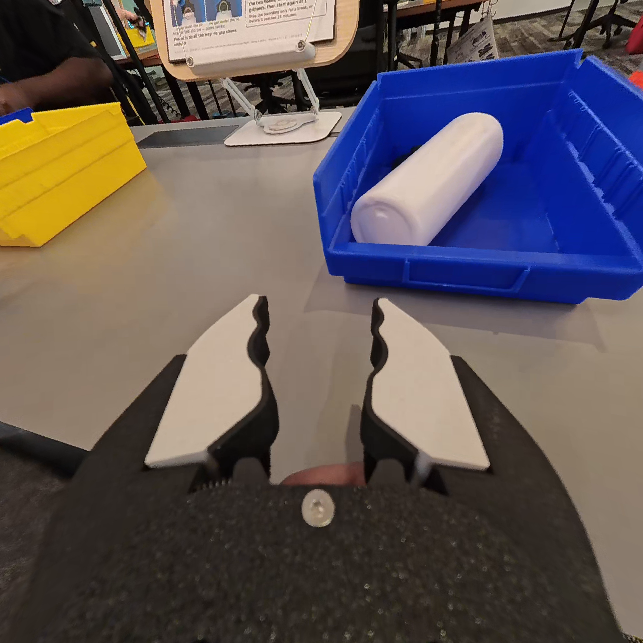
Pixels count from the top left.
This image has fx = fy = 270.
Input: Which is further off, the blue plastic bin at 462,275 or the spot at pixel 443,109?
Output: The spot at pixel 443,109.
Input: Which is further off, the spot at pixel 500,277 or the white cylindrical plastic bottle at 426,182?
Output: The white cylindrical plastic bottle at 426,182.
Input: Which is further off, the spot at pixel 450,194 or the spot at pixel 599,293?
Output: The spot at pixel 450,194.
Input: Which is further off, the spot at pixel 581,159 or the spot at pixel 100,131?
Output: The spot at pixel 100,131.
